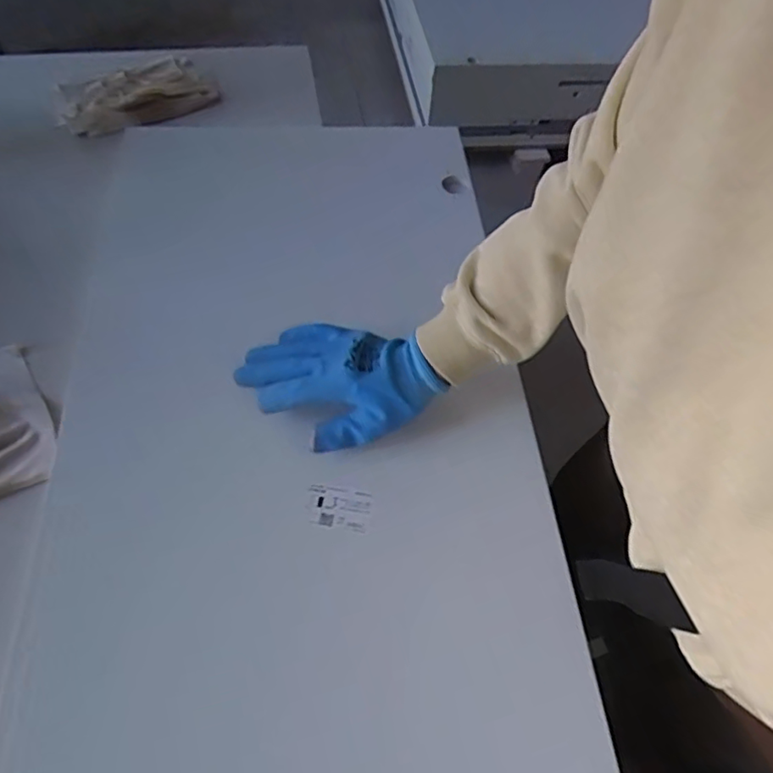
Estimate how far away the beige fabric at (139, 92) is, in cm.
81.4
